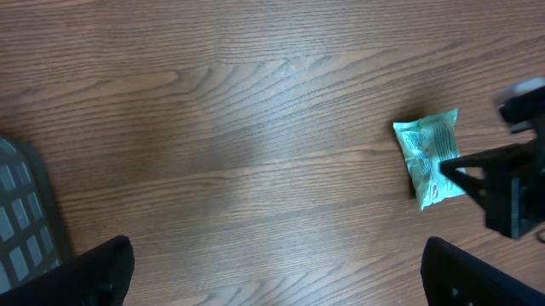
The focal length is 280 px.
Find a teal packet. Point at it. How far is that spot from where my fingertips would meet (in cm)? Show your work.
Where the fingertips would meet: pixel (270, 251), depth ≈ 9.5 cm
Teal packet: pixel (424, 135), depth ≈ 36.5 cm
Forward = object depth - fingertip depth = 36.5 - 9.5 = 27.0 cm
Right of the fingertips ≈ 20.1 cm
Down from the fingertips ≈ -5.8 cm
Distance = √(forward² + right² + down²) = √(27.0² + 20.1² + (-5.8)²) = 34.2 cm
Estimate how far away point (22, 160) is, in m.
0.276
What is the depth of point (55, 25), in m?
0.294
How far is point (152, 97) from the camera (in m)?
0.319
